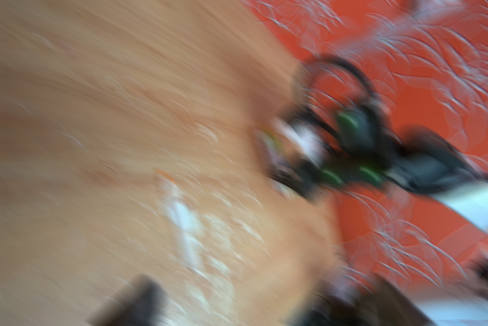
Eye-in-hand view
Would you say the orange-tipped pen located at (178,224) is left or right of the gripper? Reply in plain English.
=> Left.
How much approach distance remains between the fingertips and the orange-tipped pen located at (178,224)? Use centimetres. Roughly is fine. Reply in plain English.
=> 15 centimetres.
